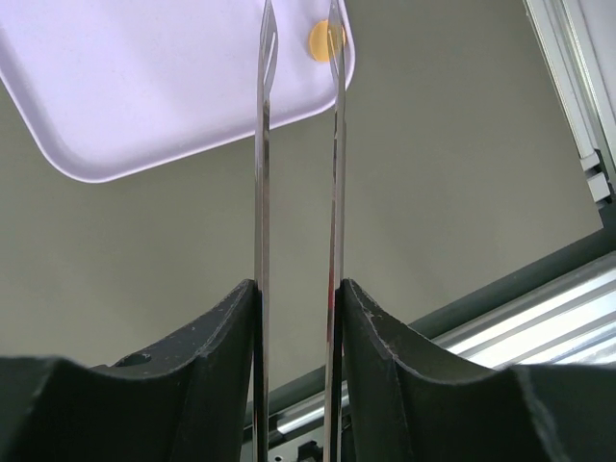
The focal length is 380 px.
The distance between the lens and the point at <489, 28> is 24.3 cm.
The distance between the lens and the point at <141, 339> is 32.6 cm.
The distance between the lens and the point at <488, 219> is 28.9 cm.
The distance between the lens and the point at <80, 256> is 29.8 cm.
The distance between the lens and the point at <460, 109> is 26.0 cm.
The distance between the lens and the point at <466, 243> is 29.6 cm.
